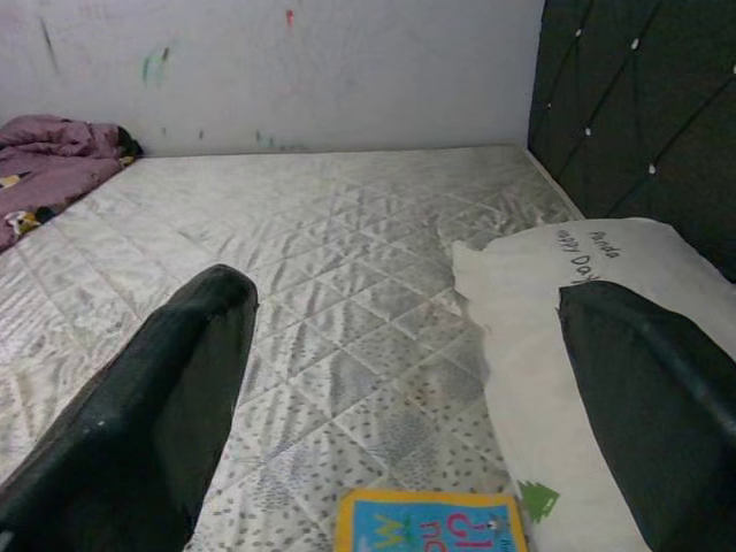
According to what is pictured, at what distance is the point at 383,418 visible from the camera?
1.975 ft

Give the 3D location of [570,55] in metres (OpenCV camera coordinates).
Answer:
(0.477, -0.506, 1.095)

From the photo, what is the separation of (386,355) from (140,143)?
4.265ft

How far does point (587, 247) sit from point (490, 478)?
321 millimetres

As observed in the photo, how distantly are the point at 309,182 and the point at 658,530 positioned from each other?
127.7cm

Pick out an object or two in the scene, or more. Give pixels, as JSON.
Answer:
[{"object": "pale wall", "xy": [288, 68]}]

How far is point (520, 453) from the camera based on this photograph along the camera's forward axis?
46.3cm

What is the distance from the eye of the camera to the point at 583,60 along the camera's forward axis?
1030 mm

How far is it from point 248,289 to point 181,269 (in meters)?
0.91

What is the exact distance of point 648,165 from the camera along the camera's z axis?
0.79 metres

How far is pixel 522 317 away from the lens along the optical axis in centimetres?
56.6

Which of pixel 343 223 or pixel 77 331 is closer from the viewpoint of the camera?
pixel 77 331

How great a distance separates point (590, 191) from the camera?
1.01 metres

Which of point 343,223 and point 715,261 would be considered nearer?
point 715,261

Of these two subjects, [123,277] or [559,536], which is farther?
[123,277]

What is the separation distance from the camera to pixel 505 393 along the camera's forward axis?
523mm

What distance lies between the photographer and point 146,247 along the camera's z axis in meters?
1.02

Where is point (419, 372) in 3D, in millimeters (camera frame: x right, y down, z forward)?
(73, 146, 668)
